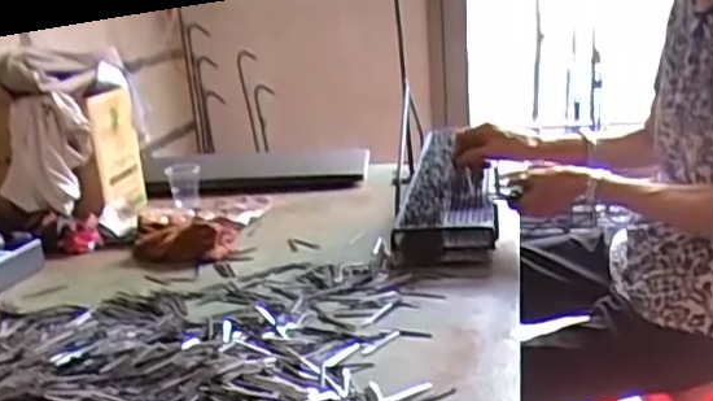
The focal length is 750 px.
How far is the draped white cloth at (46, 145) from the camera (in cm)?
135.0
